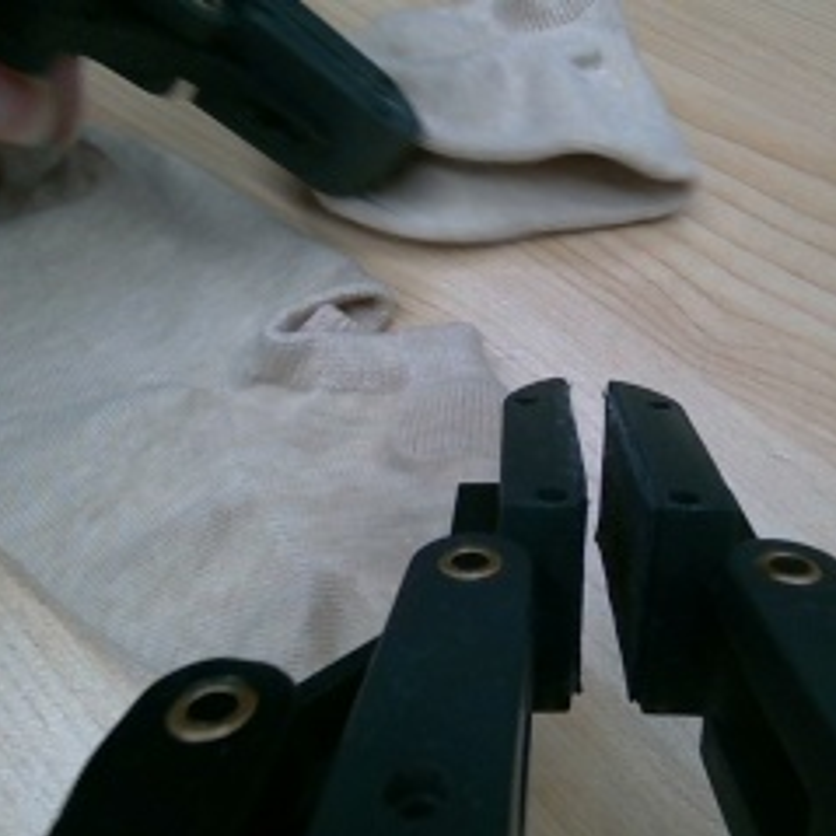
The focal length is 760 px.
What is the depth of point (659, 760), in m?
0.117
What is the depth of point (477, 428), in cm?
13.1
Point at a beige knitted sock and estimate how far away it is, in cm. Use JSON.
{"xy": [208, 445], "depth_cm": 14.1}
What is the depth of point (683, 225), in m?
0.178
